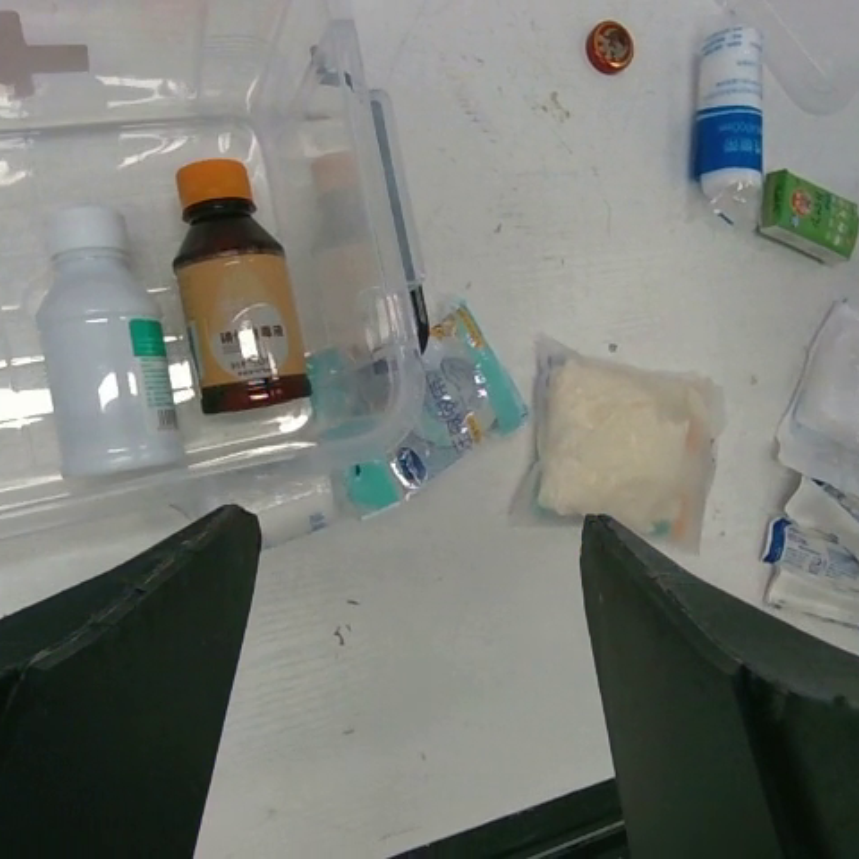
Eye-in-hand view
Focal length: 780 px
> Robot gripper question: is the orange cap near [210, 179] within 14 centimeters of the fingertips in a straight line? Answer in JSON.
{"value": false}
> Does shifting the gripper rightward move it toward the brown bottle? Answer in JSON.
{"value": false}
